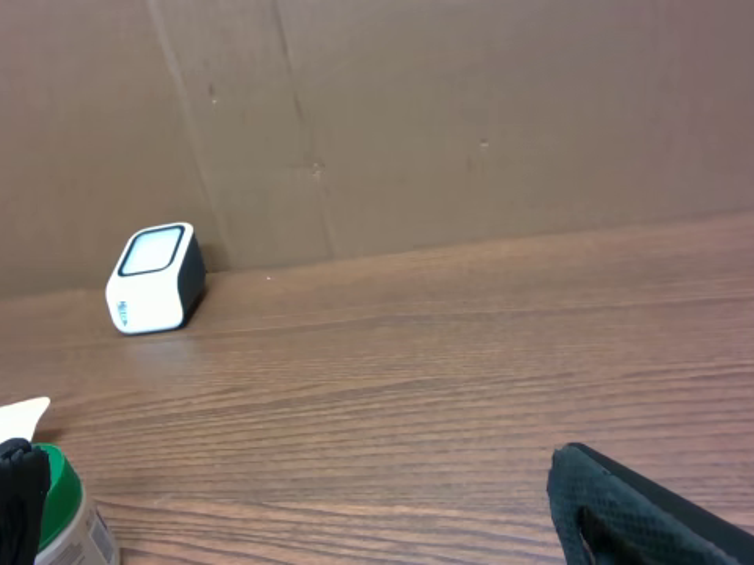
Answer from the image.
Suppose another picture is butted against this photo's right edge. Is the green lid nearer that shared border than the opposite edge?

no

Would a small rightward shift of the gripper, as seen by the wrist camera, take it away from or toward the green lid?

away from

